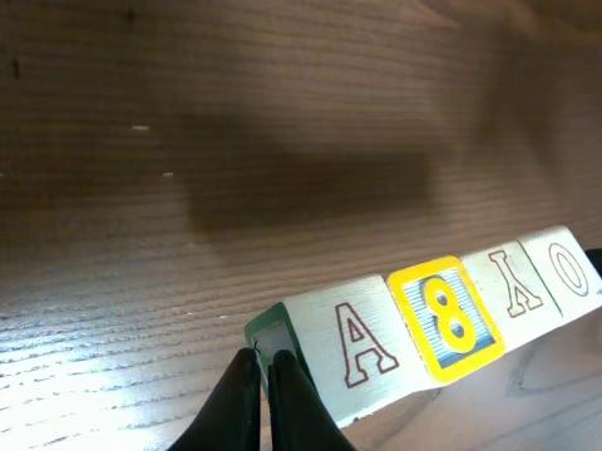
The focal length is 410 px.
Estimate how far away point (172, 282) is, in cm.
14.7
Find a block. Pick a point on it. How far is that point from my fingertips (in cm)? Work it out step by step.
Where the fingertips would meet: at (261, 370), depth ≈ 9.5 cm
Block: at (516, 296), depth ≈ 11.7 cm
Forward = object depth - fingertip depth = 11.7 - 9.5 = 2.2 cm
Right of the fingertips ≈ 7.3 cm
Down from the fingertips ≈ -1.3 cm
Distance = √(forward² + right² + down²) = √(2.2² + 7.3² + (-1.3)²) = 7.7 cm
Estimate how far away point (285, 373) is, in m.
0.079
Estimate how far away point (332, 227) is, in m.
0.179
